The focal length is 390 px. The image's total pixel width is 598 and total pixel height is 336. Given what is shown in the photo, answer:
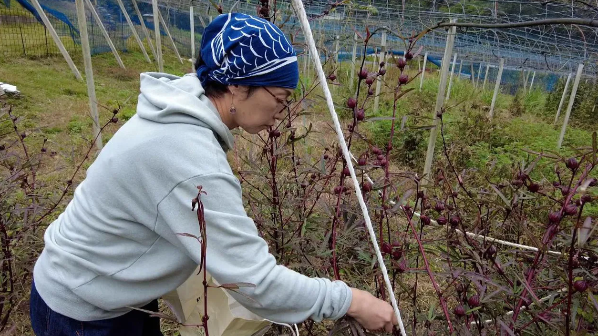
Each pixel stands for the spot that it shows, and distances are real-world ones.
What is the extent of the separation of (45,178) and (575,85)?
25.9ft

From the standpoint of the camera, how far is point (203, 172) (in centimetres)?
88

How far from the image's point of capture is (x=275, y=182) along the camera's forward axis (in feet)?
4.91

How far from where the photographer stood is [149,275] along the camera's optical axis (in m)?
1.09

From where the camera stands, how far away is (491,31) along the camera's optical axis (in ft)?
24.9

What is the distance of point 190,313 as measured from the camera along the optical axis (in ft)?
4.51

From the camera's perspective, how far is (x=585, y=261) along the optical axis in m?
1.04

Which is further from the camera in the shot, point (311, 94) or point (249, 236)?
point (311, 94)

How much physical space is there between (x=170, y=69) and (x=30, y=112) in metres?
5.08

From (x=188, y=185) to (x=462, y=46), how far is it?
33.3 ft

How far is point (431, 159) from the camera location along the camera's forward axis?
3772 millimetres

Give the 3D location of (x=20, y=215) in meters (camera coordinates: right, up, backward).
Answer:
(-1.30, -0.22, -1.83)

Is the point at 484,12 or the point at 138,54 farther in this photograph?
the point at 138,54

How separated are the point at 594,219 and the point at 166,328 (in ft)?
7.03

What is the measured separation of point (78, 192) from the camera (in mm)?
1172

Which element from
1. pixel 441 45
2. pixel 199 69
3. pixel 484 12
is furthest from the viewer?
pixel 441 45

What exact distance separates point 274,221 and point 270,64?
79 centimetres

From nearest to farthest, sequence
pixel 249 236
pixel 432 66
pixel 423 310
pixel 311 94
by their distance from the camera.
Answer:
pixel 249 236 → pixel 311 94 → pixel 423 310 → pixel 432 66

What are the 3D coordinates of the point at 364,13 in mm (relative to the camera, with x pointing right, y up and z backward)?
(1363, 3212, -8200)

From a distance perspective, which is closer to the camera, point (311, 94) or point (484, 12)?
point (311, 94)

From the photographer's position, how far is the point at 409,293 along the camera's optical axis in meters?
1.12

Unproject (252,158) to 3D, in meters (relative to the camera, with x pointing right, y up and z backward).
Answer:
(-0.20, 0.04, -1.67)

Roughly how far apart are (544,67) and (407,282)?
36.0 feet
